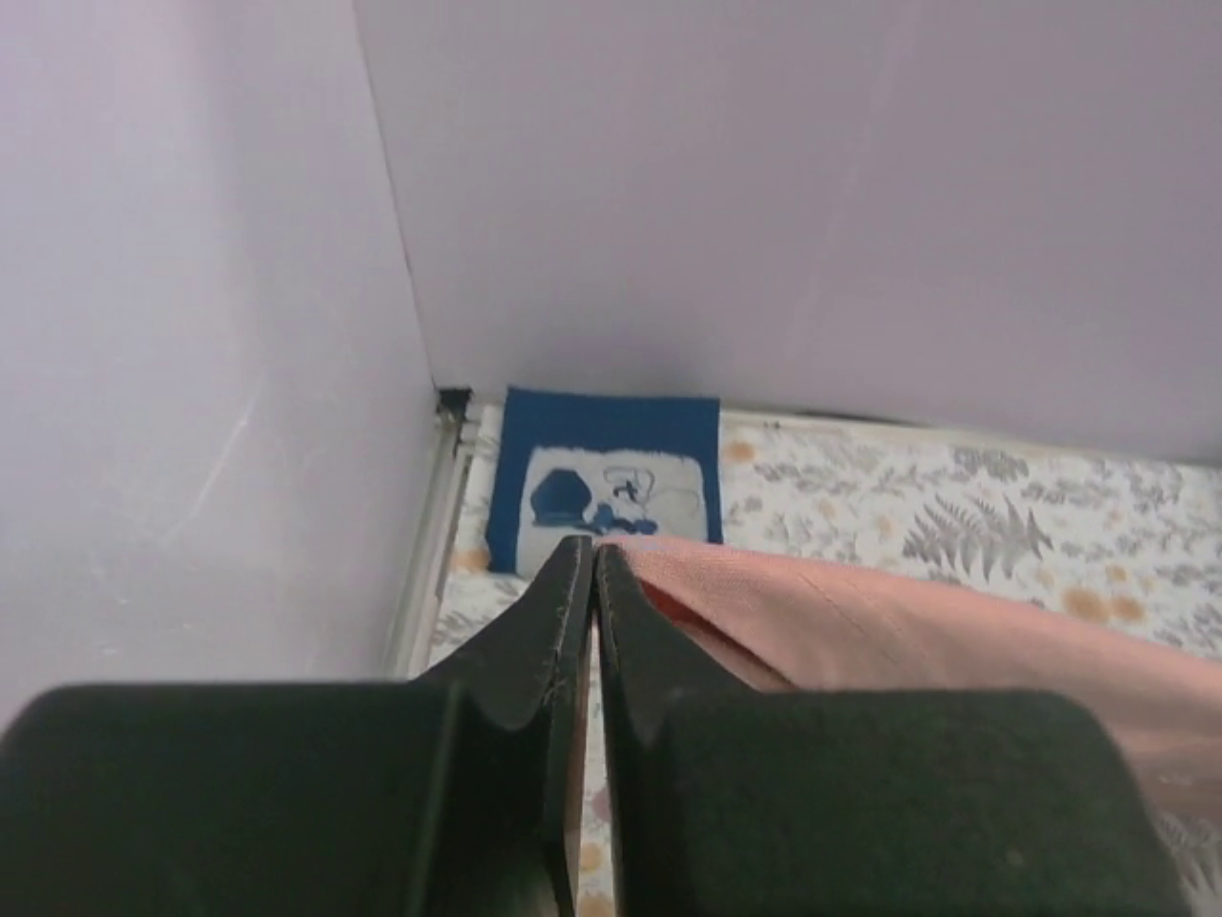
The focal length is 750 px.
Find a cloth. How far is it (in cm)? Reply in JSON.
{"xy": [592, 467], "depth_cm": 74.6}
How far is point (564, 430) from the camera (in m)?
0.776
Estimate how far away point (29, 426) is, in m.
0.256
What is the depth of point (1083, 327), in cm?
70.1
